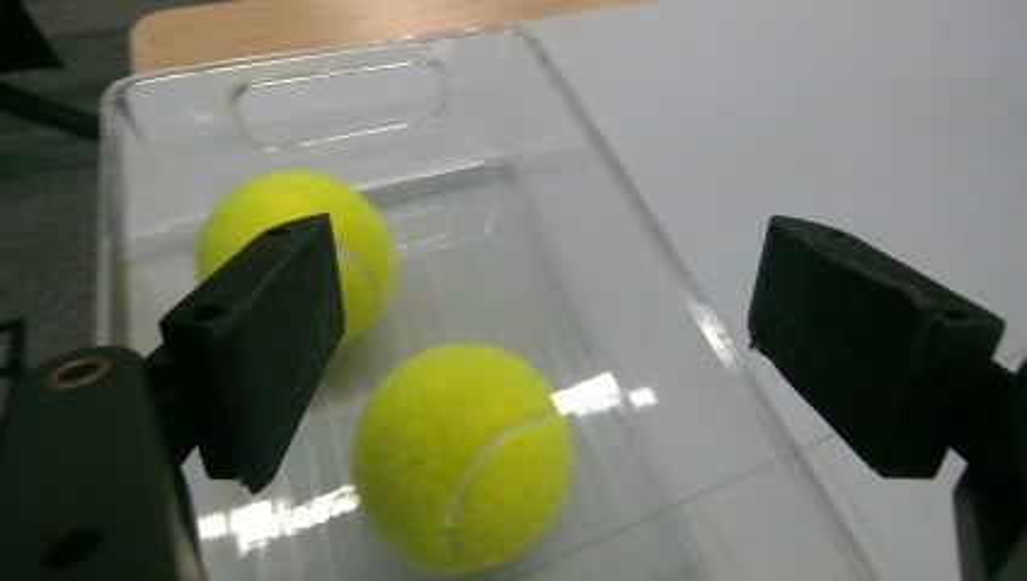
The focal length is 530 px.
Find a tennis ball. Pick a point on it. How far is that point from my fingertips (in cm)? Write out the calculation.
Where the fingertips would meet: at (536, 267), depth ≈ 10.8 cm
Tennis ball: at (461, 439), depth ≈ 13.7 cm
Forward = object depth − fingertip depth = 13.7 − 10.8 = 2.9 cm
Right of the fingertips ≈ -1.8 cm
Down from the fingertips ≈ 4.3 cm
Distance = √(forward² + right² + down²) = √(2.9² + (-1.8)² + 4.3²) = 5.5 cm
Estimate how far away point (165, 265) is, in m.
0.225
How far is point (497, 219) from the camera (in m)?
0.256
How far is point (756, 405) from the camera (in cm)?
21.8
